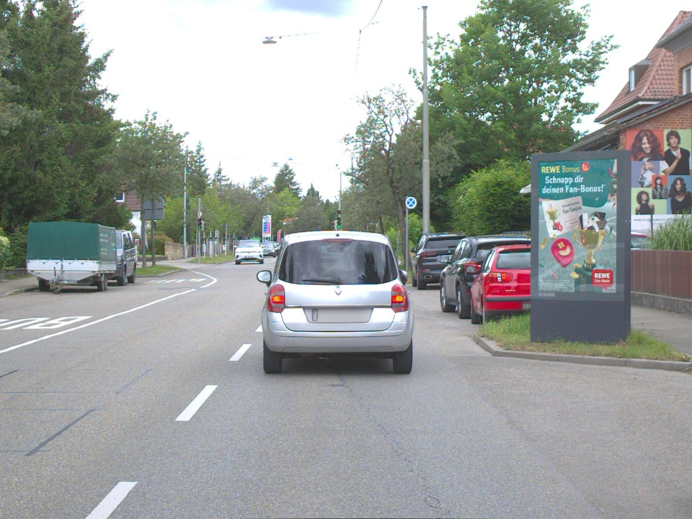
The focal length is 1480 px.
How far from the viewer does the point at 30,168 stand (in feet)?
209

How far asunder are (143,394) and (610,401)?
4427 millimetres

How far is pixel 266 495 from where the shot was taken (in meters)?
8.64

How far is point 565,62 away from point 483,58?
4.12m

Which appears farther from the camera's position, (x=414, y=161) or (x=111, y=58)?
(x=111, y=58)

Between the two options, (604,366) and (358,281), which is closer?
(358,281)

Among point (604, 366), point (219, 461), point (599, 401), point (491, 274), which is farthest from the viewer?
point (491, 274)

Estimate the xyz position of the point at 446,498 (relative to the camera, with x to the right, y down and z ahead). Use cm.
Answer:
(58, 138, 866)

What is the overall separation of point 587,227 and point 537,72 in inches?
1836

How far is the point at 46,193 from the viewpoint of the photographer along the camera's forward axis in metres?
61.4

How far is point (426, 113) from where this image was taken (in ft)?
203

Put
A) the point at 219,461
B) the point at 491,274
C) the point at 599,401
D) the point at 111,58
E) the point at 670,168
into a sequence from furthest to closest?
the point at 111,58, the point at 670,168, the point at 491,274, the point at 599,401, the point at 219,461

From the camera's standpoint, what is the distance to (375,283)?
15.5 m

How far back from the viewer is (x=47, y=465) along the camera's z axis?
32.0 feet

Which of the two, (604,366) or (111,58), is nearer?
(604,366)

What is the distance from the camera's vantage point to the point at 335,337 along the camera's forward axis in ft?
50.3

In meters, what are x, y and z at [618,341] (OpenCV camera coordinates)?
(3.50, 1.05, 18.99)

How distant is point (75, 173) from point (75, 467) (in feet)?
174

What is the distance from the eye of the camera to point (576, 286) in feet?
63.7

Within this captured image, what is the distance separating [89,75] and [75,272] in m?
21.0

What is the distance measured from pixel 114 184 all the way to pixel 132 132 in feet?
32.0

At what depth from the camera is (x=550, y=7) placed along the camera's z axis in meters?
65.5

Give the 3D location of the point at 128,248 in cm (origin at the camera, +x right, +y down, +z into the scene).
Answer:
(-707, -34, 4812)
